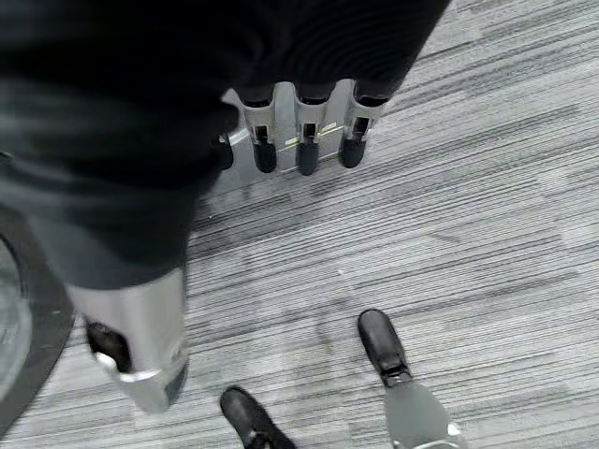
- straight-line distance pixel (482, 336) to pixel (445, 275) (cm): 12.4
- camera range to pixel (588, 378) (cm): 50.6
- viewer distance to pixel (445, 275) (cm): 56.7
- less depth (pixel (164, 427) vs pixel (578, 420)): pixel (578, 420)
- pixel (588, 378) to pixel (83, 422) dist (cm): 101.0
- more distant of pixel (482, 336) / pixel (83, 422): pixel (83, 422)
- pixel (189, 408) range from camera (cm): 62.5
